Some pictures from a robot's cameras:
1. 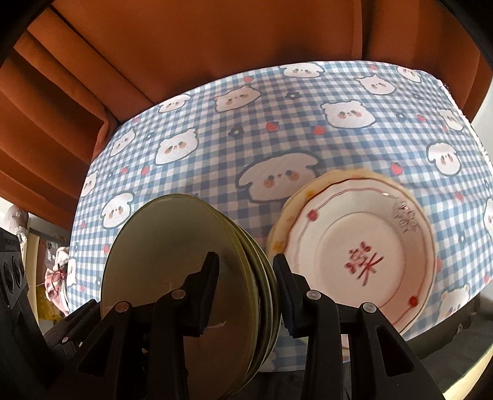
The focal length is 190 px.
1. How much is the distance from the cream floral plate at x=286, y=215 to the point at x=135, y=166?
Just about 352 mm.
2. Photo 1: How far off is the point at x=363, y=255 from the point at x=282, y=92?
Around 341 mm, point to point.
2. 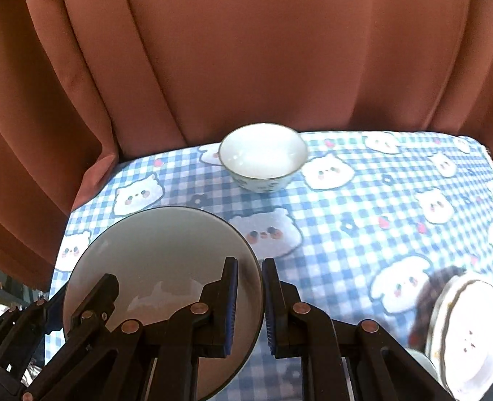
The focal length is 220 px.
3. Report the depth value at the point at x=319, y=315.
70 mm or so.
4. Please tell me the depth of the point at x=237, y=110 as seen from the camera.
It's about 386 mm away.
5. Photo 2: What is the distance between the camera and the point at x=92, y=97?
About 261 mm.
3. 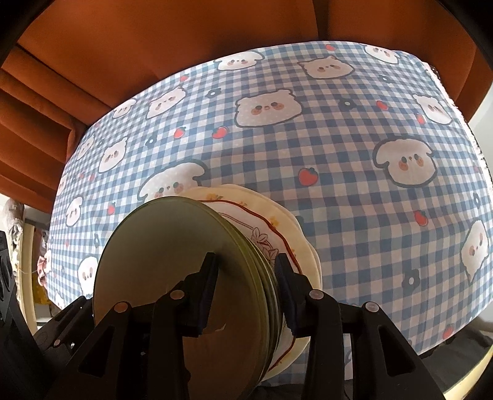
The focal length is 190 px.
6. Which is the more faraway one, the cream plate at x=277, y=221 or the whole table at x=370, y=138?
The more distant is the whole table.
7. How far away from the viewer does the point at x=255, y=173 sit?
Maybe 229 mm.
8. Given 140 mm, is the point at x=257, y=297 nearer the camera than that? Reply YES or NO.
YES
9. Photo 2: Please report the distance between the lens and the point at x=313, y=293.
250 mm or so.
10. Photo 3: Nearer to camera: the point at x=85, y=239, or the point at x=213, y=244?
The point at x=213, y=244, by the look of it.
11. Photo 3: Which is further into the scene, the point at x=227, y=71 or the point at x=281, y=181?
The point at x=227, y=71, it's more distant.
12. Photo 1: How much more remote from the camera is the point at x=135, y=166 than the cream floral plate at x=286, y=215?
169 mm more distance.
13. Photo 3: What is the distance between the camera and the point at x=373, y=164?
The point at x=373, y=164 sits about 193 mm away.
